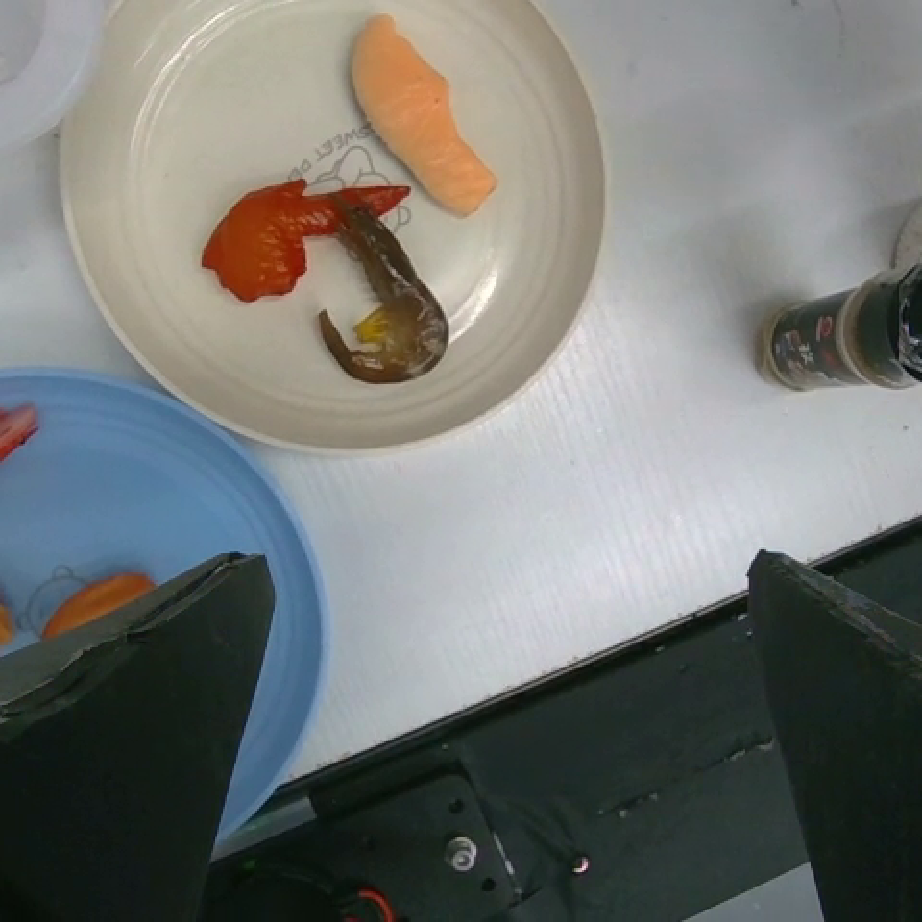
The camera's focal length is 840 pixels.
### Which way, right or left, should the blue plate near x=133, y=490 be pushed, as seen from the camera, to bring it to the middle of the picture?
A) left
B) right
B)

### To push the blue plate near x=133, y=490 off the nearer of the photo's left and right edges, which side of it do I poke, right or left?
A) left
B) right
B)

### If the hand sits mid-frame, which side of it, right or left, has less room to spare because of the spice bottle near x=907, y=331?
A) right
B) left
A)

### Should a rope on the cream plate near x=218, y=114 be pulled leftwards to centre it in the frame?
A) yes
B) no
B)

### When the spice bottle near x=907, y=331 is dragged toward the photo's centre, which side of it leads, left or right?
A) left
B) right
A)

